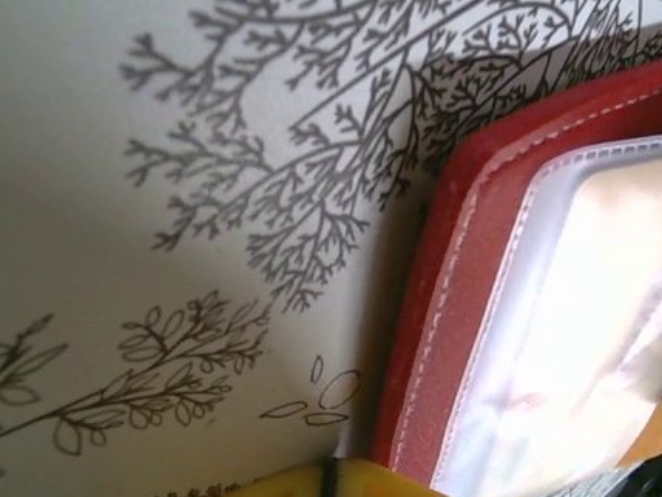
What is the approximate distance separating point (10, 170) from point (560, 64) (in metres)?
0.06

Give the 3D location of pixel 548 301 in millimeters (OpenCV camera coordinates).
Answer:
(30, 7, 85)

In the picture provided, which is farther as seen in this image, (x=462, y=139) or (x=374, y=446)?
(x=374, y=446)

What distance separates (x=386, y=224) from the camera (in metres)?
0.07

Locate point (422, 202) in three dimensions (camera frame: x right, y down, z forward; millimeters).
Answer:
(11, -5, 71)

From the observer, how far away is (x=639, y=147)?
78mm

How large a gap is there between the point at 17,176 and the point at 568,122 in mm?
57

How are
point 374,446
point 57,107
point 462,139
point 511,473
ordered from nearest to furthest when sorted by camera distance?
point 57,107
point 462,139
point 374,446
point 511,473

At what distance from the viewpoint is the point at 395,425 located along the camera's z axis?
0.08m

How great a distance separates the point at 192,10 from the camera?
0.134 feet

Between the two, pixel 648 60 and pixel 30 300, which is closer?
pixel 30 300

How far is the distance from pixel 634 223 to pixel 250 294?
55 mm

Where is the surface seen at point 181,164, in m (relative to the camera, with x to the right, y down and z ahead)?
(-0.012, -0.007, 0.047)

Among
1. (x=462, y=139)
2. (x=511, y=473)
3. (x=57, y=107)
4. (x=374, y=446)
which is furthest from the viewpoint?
(x=511, y=473)

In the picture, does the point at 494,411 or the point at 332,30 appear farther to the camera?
the point at 494,411

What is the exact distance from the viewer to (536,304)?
84mm

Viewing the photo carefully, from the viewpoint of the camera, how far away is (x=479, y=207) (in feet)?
0.21

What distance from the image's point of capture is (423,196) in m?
0.07

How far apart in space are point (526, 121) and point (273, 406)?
45 mm

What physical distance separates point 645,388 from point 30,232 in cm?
11.7

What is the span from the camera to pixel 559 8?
0.07 meters

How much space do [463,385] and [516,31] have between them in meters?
0.05

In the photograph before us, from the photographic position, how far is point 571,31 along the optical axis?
0.07 m
